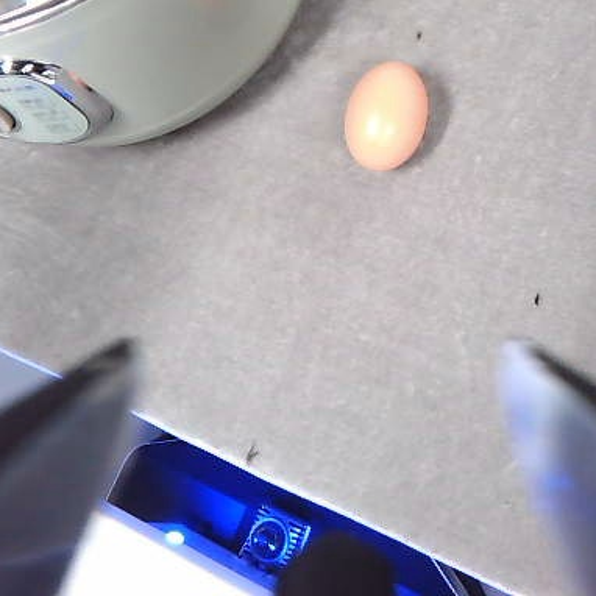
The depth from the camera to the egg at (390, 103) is 0.359 m.
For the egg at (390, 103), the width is 0.041 m.
